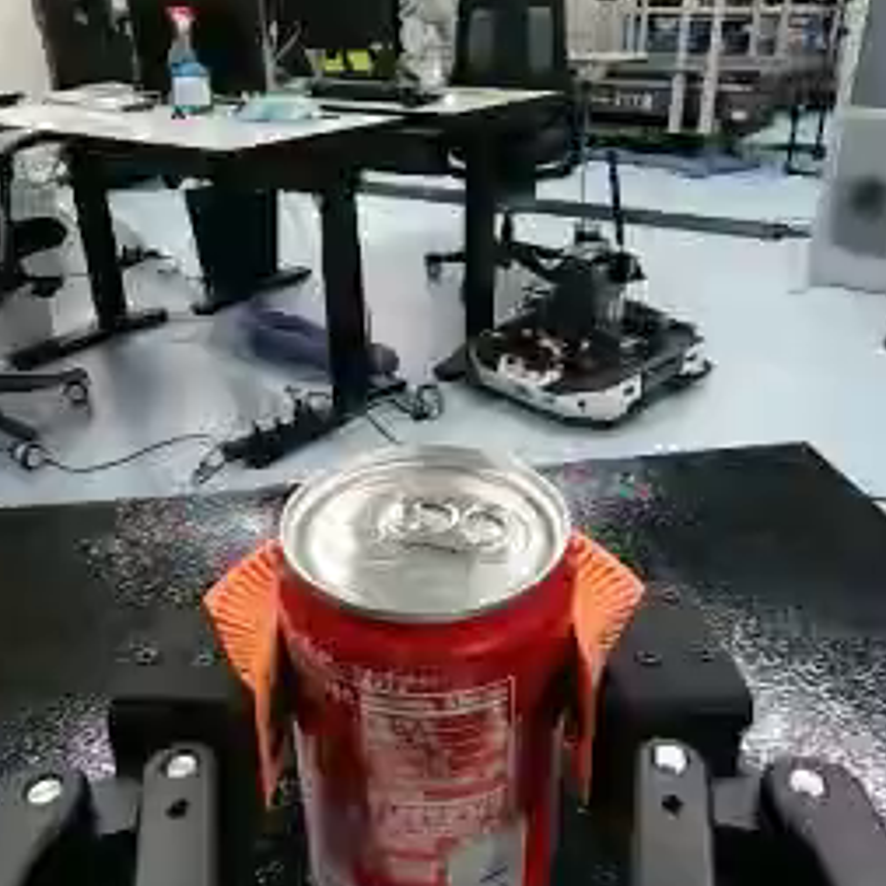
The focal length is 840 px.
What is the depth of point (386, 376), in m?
2.461
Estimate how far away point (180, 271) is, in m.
3.585
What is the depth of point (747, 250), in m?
3.891
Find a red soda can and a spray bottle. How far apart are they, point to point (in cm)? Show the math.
Red soda can: pixel (432, 754), depth: about 14.9 cm
Spray bottle: pixel (190, 68), depth: about 199.2 cm
Offset across the image: about 106.4 cm
Depth offset = 199.2 - 14.9 = 184.3 cm
Total distance = sqrt(offset across the image^2 + depth offset^2) = sqrt(106.4^2 + 184.3^2) = 212.8 cm
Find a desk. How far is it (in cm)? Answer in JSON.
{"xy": [327, 141], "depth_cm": 184.7}
